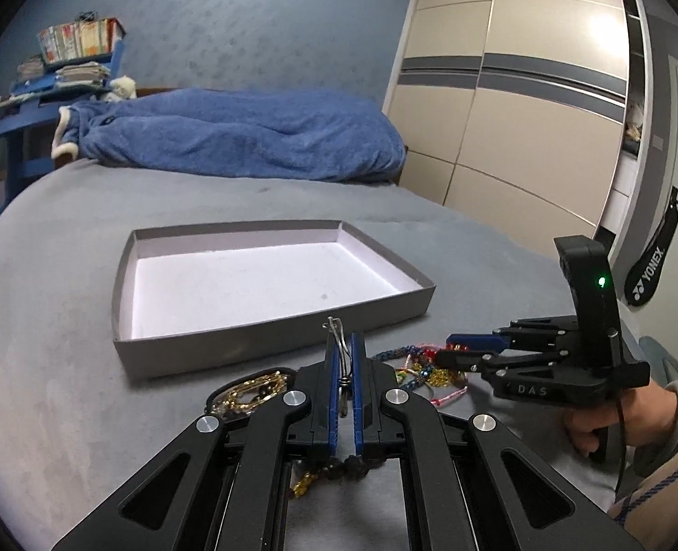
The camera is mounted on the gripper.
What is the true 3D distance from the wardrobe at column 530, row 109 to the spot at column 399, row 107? ~105.3 centimetres
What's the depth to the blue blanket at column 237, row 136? 85.2 centimetres.
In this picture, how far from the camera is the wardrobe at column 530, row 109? I'd say 99.2 centimetres.
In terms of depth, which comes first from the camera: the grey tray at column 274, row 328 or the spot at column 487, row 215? The grey tray at column 274, row 328.
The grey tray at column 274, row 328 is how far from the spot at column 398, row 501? Around 13.6 centimetres, point to point.
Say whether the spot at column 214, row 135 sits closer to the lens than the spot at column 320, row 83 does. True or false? True.
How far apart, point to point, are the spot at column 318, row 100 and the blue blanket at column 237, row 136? That's roughly 47.0 centimetres.
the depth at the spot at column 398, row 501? Somewhere near 11.5 centimetres.
